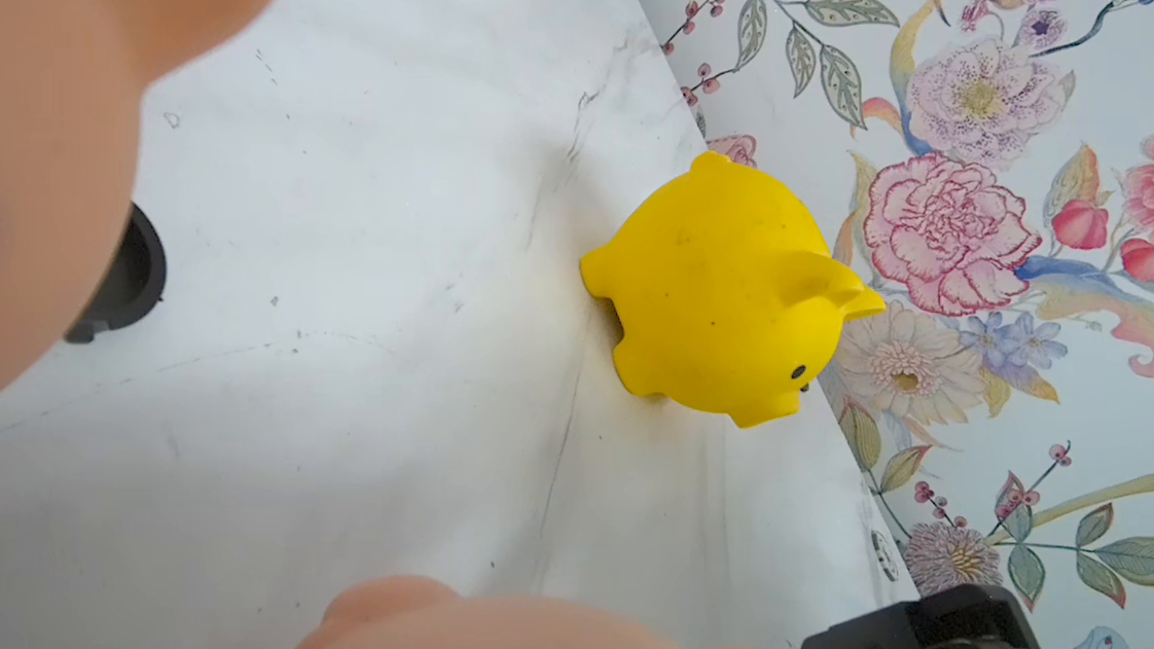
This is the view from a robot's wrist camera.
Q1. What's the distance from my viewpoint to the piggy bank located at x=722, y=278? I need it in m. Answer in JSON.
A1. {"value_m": 0.296}

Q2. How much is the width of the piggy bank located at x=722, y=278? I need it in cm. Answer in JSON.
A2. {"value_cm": 10.9}

